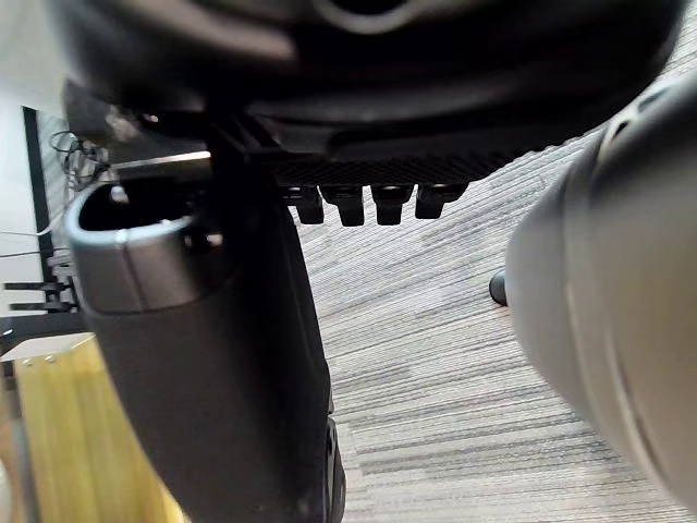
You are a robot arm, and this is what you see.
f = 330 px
How much larger is the depth of the surface at (20, 378) than that of the surface at (583, 199) (millimeters)? Return JSON.
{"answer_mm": 245}
Distance of the surface at (485, 472) from the lens (millimeters)? Return JSON.
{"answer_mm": 534}
From where this photo was taken, how far away is the surface at (51, 486) (millimeters)? Return JSON.
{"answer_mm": 332}
The surface at (583, 199) is how far from the surface at (20, 378) (millimeters)? Return JSON.
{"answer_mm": 502}
i need the depth for the surface at (645, 441)
I need it in millimeters. Return JSON.
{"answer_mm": 117}
I'd like the distance from the camera to the surface at (256, 46). I need it in millimeters. Return JSON.
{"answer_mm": 35}
Distance of the surface at (562, 281) from the lens (millimeters)? Return JSON.
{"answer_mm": 139}
